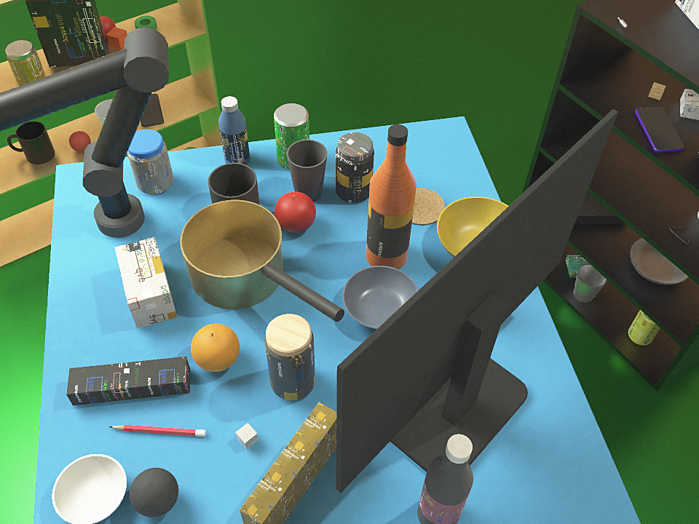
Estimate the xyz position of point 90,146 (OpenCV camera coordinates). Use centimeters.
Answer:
(-44.4, -19.8, 127.1)

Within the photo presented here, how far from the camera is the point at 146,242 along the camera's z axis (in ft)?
4.141

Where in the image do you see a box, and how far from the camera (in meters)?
[128, 380], 1.141 meters

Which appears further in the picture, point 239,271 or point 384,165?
point 239,271

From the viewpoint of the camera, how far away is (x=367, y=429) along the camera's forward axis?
87.3 cm

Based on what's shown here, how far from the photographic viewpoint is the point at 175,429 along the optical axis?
112.2 cm

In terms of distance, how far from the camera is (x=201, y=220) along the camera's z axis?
4.252 ft

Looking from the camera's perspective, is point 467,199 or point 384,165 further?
point 467,199

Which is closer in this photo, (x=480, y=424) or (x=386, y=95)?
(x=480, y=424)

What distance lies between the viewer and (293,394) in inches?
45.00

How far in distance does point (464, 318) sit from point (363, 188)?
525 mm

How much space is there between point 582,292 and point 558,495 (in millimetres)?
1228

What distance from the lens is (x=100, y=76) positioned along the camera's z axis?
1.090 metres

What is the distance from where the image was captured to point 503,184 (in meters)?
2.577

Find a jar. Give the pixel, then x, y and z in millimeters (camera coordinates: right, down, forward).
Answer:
(150,162), at (-366, -182, 1359)

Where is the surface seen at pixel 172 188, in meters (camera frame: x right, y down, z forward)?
(-0.345, -0.142, 1.440)

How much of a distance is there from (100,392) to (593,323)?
1546 millimetres

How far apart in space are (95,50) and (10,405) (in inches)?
39.40

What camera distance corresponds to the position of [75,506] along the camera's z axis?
3.451 feet
